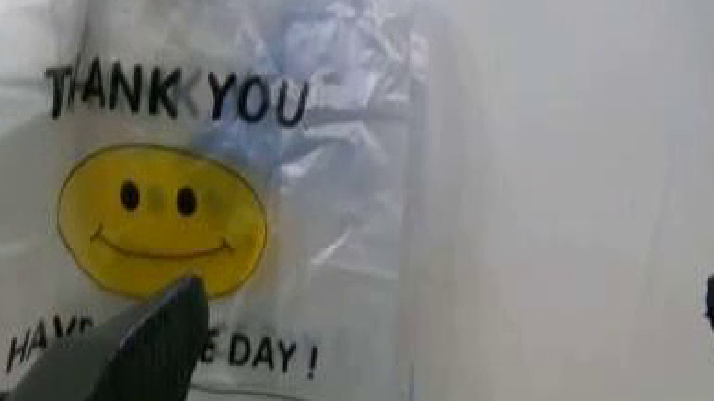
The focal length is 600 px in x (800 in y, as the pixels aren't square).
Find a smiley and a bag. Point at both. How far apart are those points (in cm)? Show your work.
Smiley: at (151, 214), depth ≈ 42.3 cm
Bag: at (127, 107), depth ≈ 40.6 cm
Gap across the image ≈ 5.4 cm
Depth gap = 42.3 - 40.6 = 1.7 cm
Total distance = sqrt(gap across the image^2 + depth gap^2) = sqrt(5.4^2 + 1.7^2) = 5.7 cm
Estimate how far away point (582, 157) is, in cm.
46.7
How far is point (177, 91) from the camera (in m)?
0.406
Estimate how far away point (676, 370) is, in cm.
50.8
